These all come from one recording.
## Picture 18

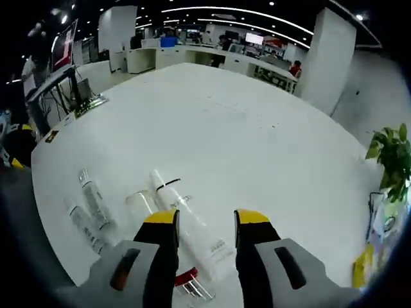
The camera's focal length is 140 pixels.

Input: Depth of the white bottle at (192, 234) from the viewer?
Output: 6.3 inches
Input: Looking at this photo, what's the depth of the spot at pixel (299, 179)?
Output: 9.7 inches
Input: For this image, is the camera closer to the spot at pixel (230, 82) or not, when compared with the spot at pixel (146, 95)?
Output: no
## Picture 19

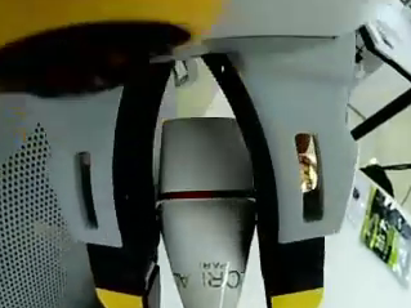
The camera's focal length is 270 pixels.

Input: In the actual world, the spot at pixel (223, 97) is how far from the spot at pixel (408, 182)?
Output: 83.7 inches
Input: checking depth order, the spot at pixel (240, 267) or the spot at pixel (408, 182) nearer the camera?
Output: the spot at pixel (240, 267)
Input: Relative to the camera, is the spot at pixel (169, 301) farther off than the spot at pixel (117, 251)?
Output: yes
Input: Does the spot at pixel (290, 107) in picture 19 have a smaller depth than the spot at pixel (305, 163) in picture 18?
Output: yes
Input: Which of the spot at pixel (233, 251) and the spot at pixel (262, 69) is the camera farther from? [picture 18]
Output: the spot at pixel (262, 69)
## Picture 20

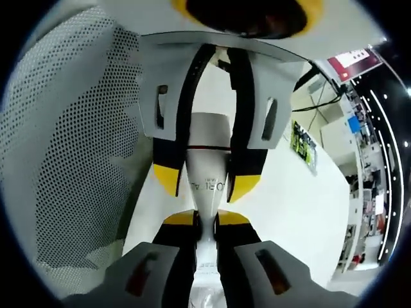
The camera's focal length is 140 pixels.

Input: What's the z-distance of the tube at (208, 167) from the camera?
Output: 4.1 inches
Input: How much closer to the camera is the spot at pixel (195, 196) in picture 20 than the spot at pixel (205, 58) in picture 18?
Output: 102.1 inches
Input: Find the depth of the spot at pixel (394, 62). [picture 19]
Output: 9.9 inches
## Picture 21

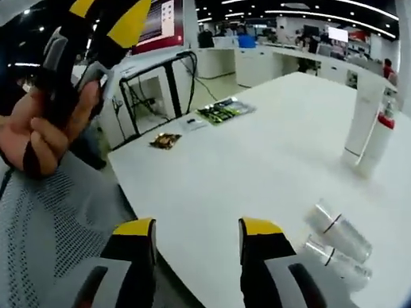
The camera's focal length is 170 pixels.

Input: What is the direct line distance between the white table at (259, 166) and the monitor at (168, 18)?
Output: 21.8 inches
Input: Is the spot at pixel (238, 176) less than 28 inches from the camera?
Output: yes
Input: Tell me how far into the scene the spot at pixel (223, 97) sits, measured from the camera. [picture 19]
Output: 13.6 inches
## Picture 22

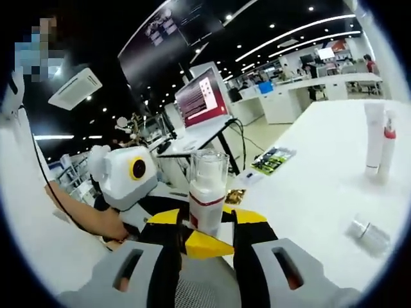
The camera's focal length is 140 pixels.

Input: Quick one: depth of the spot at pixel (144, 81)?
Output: 23.9 inches
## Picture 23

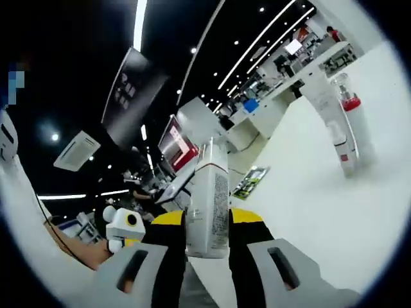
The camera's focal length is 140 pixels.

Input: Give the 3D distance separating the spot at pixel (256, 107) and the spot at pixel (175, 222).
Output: 126.1 inches
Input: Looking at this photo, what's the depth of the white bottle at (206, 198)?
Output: 3.8 inches
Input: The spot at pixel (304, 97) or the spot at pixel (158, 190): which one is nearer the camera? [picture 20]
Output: the spot at pixel (158, 190)
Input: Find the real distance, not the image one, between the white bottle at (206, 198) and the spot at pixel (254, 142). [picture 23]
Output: 149.2 inches
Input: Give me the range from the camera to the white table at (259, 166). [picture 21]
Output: 11.6 inches
